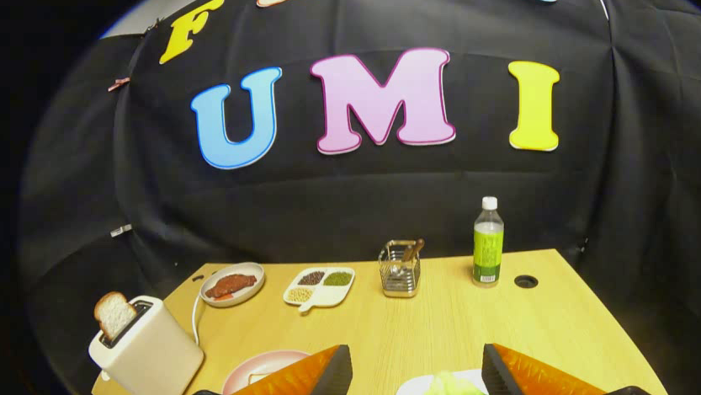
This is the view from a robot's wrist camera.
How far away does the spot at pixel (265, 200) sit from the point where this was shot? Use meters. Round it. Looks like 0.85 meters.
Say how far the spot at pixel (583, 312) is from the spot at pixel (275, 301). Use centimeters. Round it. About 70 centimeters.
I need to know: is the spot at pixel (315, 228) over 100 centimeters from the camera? No
